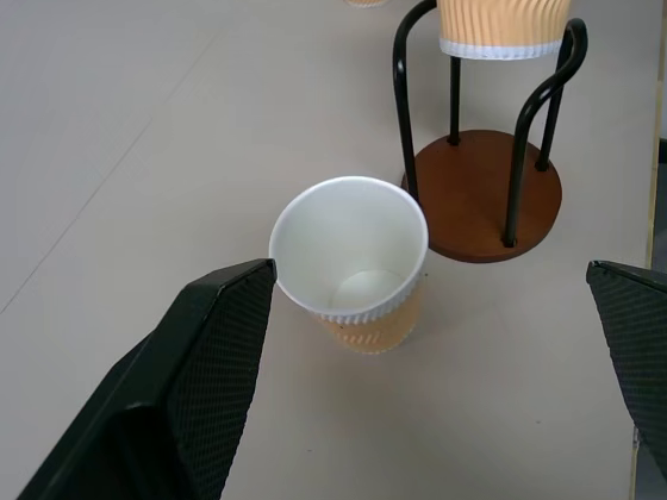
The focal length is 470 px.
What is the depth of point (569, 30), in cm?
21.2
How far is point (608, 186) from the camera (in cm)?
29.8
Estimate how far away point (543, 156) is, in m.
0.291
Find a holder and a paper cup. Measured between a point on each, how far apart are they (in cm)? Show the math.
Holder: at (459, 169), depth ≈ 30.8 cm
Paper cup: at (502, 0), depth ≈ 18.3 cm
Difference across the image ≈ 4.8 cm
Depth difference = 30.8 − 18.3 = 12.5 cm
Straight-line distance = √(difference across the image² + depth difference²) = √(4.8² + 12.5²) = 13.4 cm
